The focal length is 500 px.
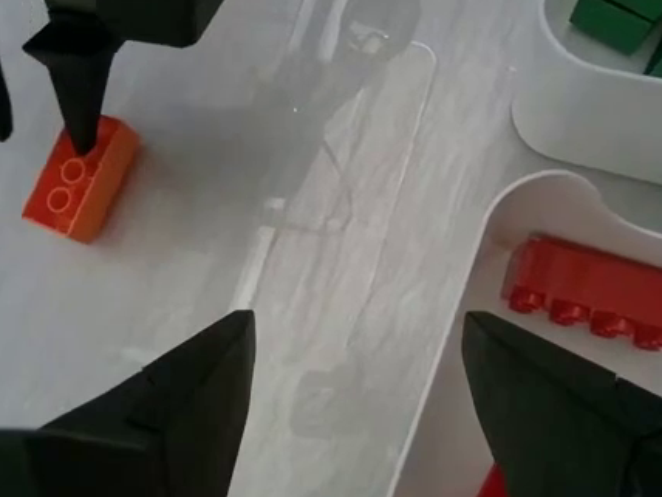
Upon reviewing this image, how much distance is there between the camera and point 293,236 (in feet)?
0.816

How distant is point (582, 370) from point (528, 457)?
0.017 m

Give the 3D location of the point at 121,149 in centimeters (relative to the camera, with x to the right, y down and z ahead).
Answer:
(-11.0, -5.2, 25.5)

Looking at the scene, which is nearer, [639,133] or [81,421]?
[81,421]

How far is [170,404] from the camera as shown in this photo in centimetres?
6.5

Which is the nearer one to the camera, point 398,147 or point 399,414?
point 399,414

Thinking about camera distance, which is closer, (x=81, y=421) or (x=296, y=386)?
(x=81, y=421)

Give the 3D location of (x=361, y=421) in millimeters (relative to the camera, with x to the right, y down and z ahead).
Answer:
(13, 78, 226)

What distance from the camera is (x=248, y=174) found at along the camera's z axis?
0.851ft

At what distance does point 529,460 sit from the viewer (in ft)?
0.265

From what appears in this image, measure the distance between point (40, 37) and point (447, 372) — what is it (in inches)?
8.66

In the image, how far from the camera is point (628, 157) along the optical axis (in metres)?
0.211

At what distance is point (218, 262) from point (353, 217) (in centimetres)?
7.1

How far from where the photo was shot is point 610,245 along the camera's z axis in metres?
0.189

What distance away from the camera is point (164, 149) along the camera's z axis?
0.269 m

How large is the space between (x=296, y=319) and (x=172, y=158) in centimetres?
11.1

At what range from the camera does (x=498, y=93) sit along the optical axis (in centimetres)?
25.3
